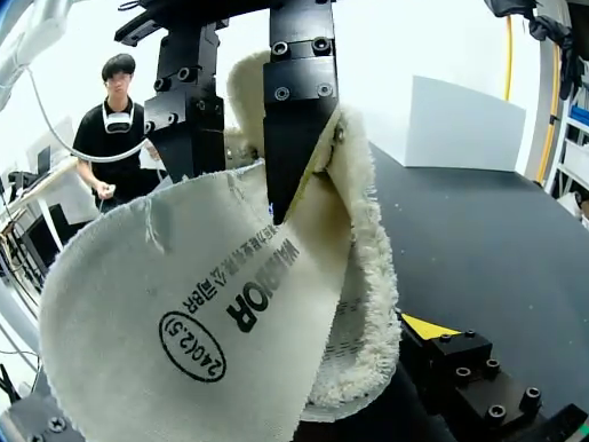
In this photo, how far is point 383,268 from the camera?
90 millimetres

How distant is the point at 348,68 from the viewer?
123.6 centimetres

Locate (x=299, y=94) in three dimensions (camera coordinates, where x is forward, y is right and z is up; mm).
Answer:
(68, 1, 39)

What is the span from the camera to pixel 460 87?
257 mm

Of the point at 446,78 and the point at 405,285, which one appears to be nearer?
the point at 405,285

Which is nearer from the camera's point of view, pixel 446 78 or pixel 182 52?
pixel 182 52

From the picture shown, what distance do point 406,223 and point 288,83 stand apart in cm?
17.7

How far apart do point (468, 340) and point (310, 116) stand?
3.58 inches

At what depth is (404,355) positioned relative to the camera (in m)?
0.085

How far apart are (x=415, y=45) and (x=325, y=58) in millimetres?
1648

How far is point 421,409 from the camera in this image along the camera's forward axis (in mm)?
75

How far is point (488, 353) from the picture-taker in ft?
0.172

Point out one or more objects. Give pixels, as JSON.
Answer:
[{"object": "insole", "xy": [182, 331]}]

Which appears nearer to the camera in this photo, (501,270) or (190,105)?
(190,105)

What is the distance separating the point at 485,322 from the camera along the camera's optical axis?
0.348 ft

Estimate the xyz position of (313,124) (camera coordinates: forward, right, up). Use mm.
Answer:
(67, 5, 28)

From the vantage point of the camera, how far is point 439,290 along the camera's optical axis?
135 millimetres

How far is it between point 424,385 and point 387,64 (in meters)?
1.612
